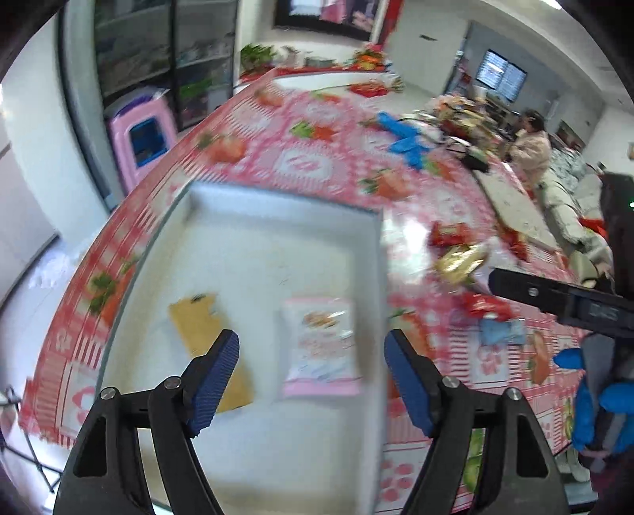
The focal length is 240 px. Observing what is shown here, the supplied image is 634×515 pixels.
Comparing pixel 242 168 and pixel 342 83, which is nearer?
pixel 242 168

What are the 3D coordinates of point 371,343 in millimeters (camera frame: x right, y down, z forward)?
(48, 58, 185)

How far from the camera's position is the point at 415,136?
0.397 m

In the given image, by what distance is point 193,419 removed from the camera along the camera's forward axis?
59mm

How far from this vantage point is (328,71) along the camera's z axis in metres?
1.782

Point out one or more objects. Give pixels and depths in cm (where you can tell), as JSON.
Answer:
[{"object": "gold snack bar", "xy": [198, 321], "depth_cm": 16.8}, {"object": "person", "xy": [529, 147]}, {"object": "grey tray", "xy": [277, 206], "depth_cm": 23.9}, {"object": "pink stool", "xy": [141, 135], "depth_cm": 74.9}, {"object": "pink-white cranberry snack packet", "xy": [321, 341], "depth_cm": 17.0}, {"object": "gold packet", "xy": [460, 260], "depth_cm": 24.6}]

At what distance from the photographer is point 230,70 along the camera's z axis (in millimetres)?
1129

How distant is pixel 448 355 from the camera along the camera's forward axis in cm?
19.9

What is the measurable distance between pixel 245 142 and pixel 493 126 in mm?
1280

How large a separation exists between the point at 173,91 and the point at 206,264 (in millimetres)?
1443

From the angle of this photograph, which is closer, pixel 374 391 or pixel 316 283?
pixel 374 391

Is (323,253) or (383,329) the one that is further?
(323,253)

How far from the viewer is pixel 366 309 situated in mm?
208

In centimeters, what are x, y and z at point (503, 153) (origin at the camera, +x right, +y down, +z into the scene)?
(123.3, -74.9, 105.6)

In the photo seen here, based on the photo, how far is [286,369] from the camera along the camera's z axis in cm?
17.2

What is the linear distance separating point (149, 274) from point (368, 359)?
0.640 feet

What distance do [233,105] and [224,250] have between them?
0.928 feet

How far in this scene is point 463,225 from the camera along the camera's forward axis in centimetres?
26.6
